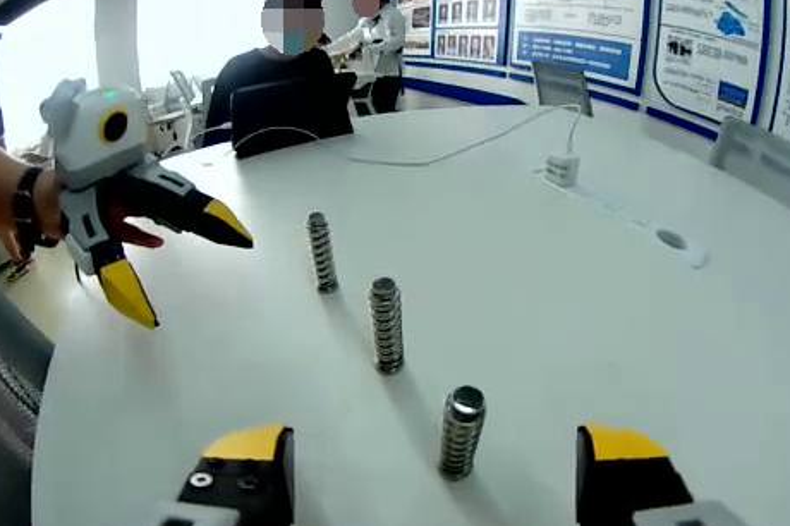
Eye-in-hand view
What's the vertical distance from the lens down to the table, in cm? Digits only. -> 16.1
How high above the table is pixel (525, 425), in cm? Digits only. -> 0.0
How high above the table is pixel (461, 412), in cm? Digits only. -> 5.6
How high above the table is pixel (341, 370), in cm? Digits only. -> 0.0
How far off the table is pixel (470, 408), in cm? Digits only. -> 5.7
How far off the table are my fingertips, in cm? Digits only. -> 4.0
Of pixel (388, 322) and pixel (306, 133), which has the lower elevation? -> pixel (306, 133)
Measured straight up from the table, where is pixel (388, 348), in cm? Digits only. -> 1.8
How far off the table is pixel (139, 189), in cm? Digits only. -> 9.5
